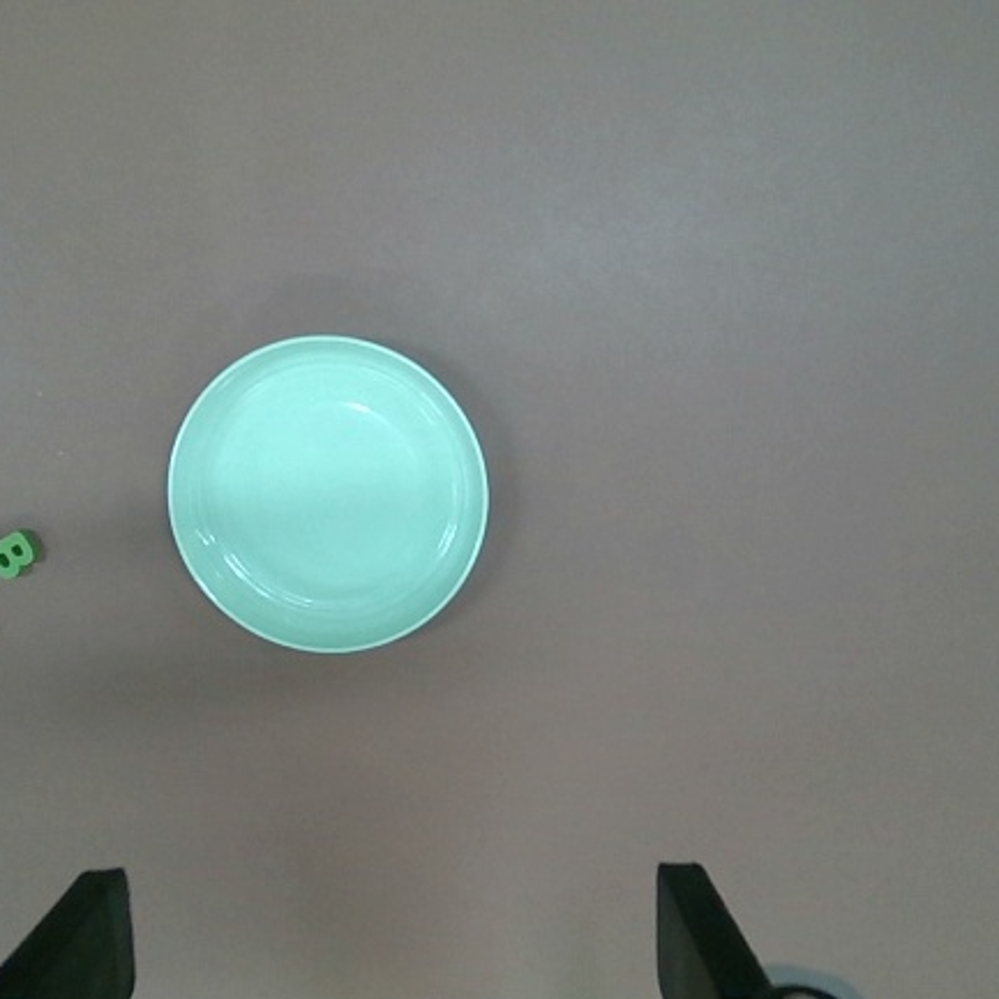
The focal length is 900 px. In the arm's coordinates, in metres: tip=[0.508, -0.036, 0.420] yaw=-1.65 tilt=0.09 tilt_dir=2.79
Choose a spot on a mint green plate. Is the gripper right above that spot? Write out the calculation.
Mint green plate: pixel (326, 462)
Spot straight below the gripper: (445, 518)
Offset right in the image ≈ -0.075 m
Offset up in the image ≈ 0.036 m
Image right, in the arm's axes = (cos(yaw), sin(yaw)) = (cos(-1.65), sin(-1.65)) = (-0.079, -0.997)
Image up, in the arm's axes = (-sin(yaw), cos(yaw)) = (0.997, -0.079)
Move = offset right × image right + offset up × image up = -0.075 × (-0.079, -0.997) + 0.036 × (0.997, -0.079) = (0.042, 0.072) m
Target = tip + move = (0.508, -0.036) + (0.042, 0.072) = (0.550, 0.036) m
Length of the move = √(0.042² + 0.072²) = 0.083 m
Lined up (within 0.02 m)? 0.083 ≥ 0.02, so no
